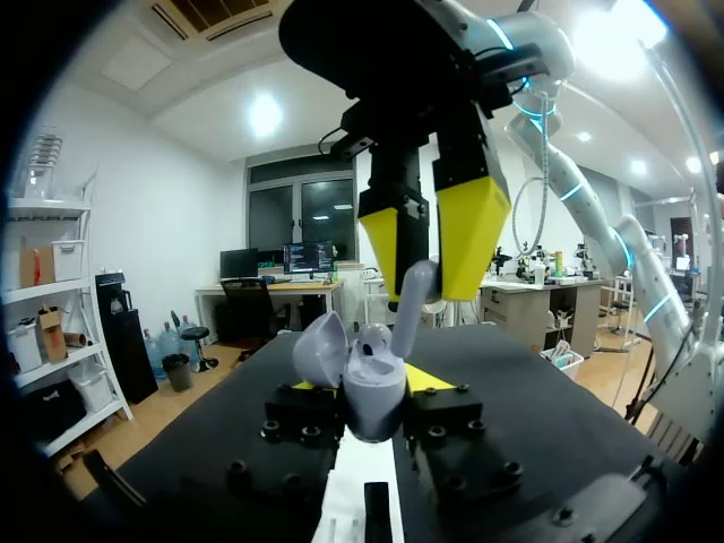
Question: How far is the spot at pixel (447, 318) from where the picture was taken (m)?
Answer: 1.279 metres

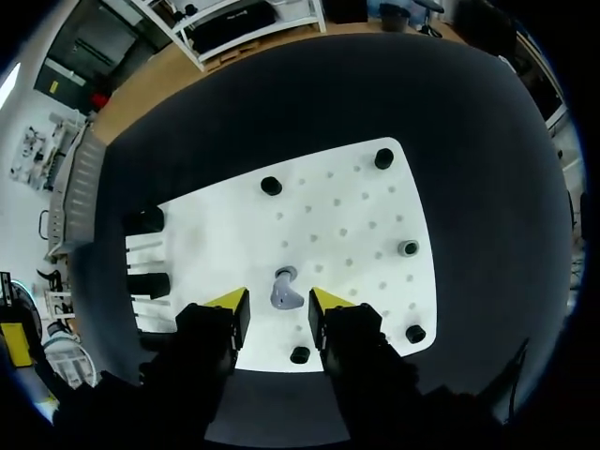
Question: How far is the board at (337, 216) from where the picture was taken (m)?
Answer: 0.129 metres

